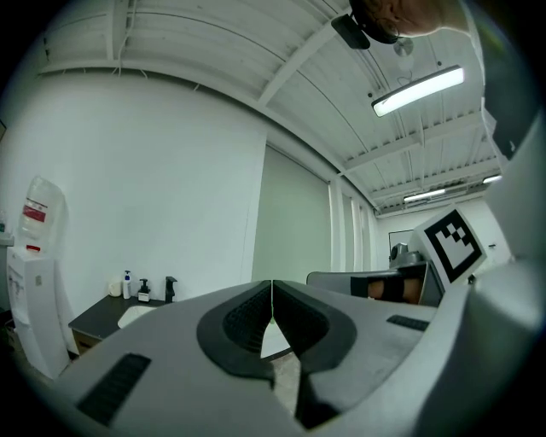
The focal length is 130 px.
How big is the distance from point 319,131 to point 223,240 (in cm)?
199.0

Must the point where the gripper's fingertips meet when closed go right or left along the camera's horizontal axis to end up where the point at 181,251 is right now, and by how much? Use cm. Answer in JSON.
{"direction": "left", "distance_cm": 61.9}

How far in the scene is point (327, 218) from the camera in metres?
2.135

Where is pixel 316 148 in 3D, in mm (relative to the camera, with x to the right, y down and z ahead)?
(687, -1079, 1782)

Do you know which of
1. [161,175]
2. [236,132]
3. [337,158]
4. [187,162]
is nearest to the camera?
[161,175]

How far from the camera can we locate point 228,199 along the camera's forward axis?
1011 mm

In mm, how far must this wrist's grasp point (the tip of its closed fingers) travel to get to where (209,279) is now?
923

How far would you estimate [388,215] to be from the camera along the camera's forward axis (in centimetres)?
359.7

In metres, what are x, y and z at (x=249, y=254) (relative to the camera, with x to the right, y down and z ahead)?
(-0.187, 0.302, 1.028)

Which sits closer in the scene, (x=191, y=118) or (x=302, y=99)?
(x=191, y=118)

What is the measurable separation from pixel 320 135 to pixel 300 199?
43.18 inches

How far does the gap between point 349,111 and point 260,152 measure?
1364mm

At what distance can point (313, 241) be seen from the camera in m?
1.794

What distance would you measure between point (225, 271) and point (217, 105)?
5.501 feet

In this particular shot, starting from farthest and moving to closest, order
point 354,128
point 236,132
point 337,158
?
point 337,158 → point 354,128 → point 236,132

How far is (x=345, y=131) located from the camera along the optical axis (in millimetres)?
1607

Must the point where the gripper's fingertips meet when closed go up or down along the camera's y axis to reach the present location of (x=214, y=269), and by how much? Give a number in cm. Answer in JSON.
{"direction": "down", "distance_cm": 31.8}

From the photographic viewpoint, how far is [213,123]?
103.6 centimetres

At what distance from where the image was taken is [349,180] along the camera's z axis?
8.854 feet

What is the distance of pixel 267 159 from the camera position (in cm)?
155.8

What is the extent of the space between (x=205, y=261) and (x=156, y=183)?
0.661 metres

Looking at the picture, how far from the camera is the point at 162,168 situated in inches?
29.28

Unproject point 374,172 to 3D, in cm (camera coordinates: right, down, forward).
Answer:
(231.0, -102.9, 239.1)

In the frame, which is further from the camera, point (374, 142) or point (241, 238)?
point (374, 142)

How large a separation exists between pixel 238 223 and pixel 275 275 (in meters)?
0.722

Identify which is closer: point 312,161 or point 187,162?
point 187,162

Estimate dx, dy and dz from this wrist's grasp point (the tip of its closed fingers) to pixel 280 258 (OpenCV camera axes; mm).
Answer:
(80, 394, 1283)
